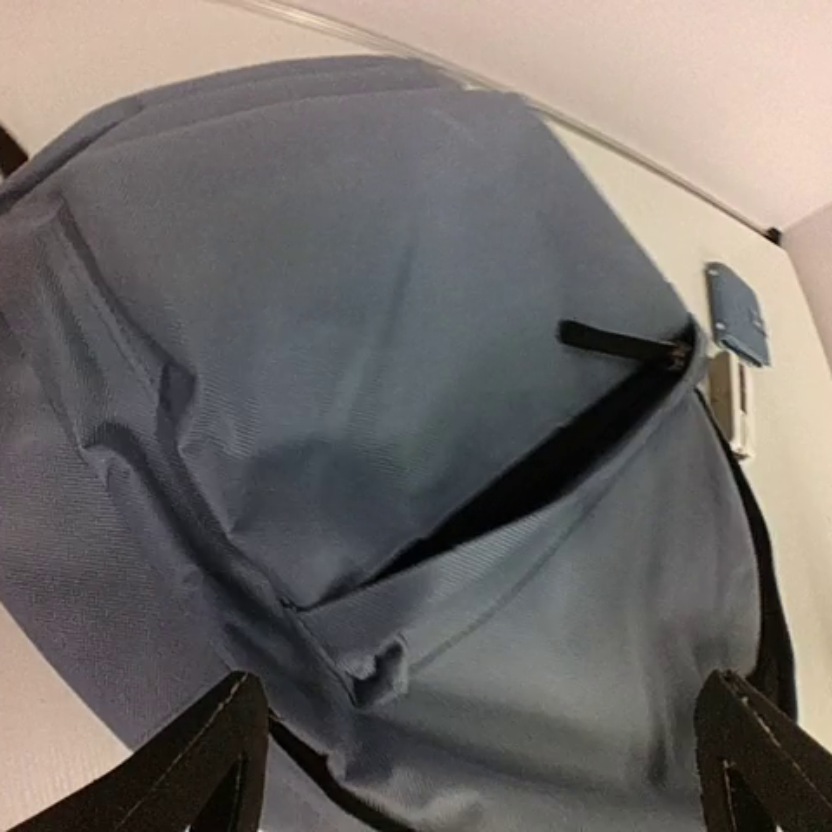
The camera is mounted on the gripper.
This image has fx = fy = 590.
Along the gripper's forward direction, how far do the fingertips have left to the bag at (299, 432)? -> Roughly 8.4 centimetres.
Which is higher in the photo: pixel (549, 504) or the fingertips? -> Pixel (549, 504).
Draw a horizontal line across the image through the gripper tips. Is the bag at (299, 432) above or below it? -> Above.
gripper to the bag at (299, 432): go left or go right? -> Left.
